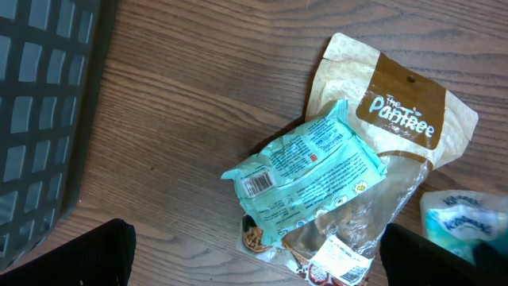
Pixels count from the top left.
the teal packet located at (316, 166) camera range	21.5 centimeters
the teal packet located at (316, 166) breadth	7.3 centimeters
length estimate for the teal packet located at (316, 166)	11.6 centimeters
